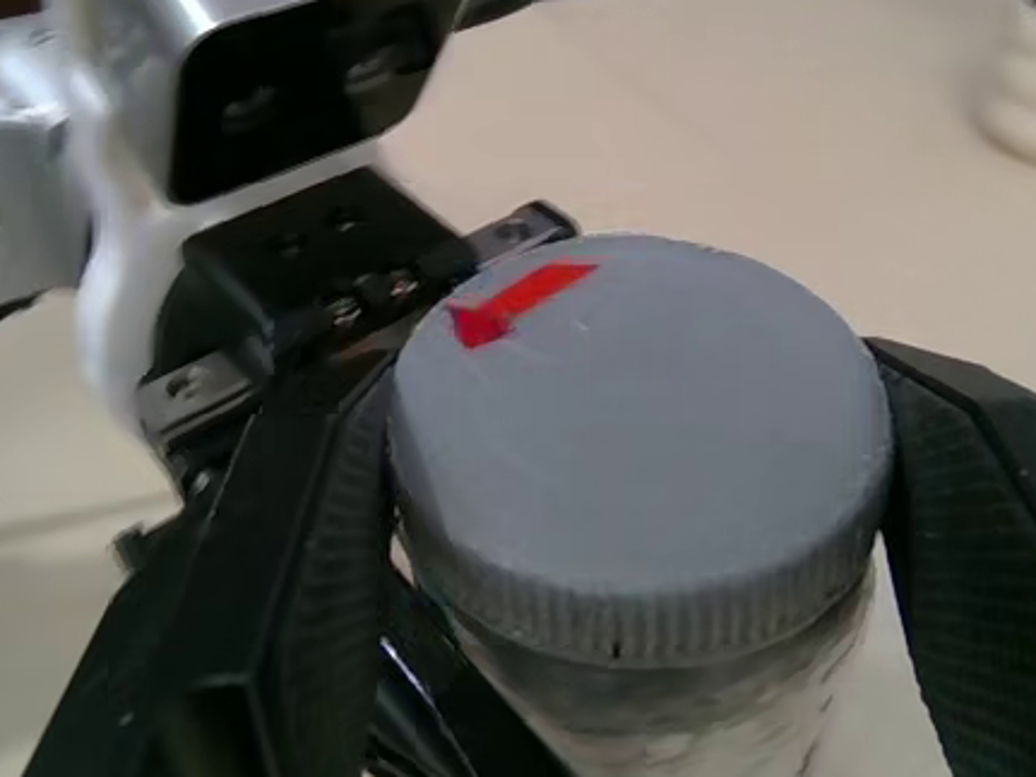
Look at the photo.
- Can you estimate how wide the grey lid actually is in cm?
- It's about 4.5 cm across.
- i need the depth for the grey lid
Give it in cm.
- Estimated at 8.1 cm.
